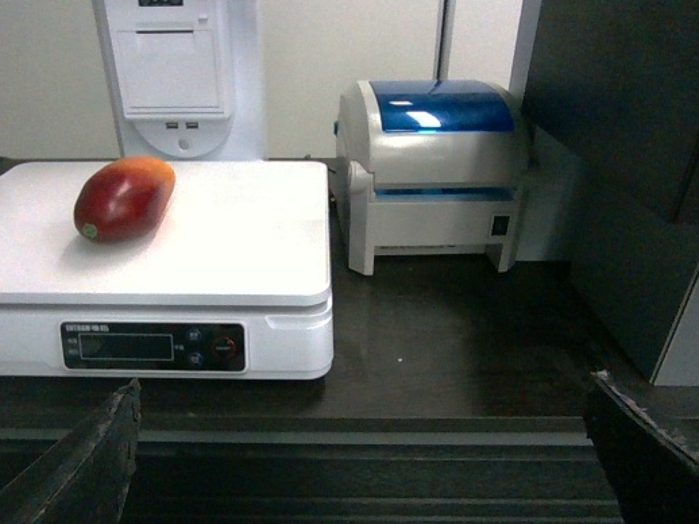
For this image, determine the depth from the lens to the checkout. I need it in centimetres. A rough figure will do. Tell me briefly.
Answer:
I'd estimate 43 cm.
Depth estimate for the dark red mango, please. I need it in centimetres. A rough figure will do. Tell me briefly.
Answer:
The camera is 41 cm from the dark red mango.
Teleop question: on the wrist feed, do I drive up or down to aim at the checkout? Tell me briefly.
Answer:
Down in the wrist-cam view.
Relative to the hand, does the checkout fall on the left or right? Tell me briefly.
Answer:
From what I can see, right.
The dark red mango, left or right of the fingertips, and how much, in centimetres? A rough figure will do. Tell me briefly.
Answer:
Around 15 cm left.
